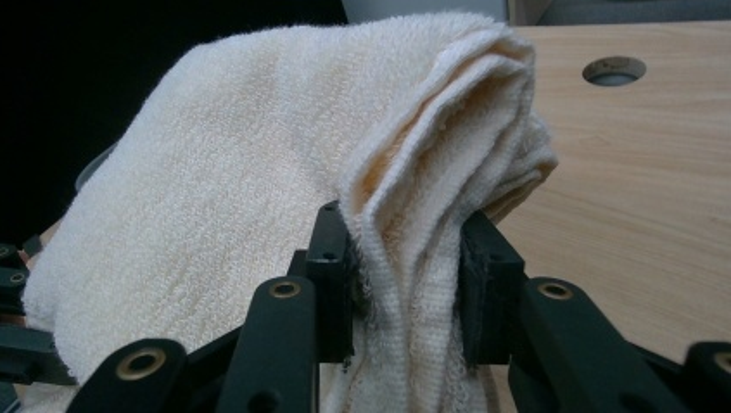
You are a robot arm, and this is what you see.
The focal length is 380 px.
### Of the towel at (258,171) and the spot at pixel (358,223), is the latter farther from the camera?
no

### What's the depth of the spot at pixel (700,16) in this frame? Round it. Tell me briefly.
121 centimetres.

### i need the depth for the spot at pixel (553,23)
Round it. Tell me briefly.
It's roughly 148 centimetres from the lens.

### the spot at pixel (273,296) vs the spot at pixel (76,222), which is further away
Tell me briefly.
It's the spot at pixel (76,222).

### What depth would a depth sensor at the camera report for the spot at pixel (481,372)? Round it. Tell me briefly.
Roughly 9 centimetres.

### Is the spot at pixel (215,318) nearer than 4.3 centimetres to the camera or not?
no

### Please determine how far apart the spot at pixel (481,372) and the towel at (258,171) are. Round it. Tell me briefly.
About 8 centimetres, straight-line.

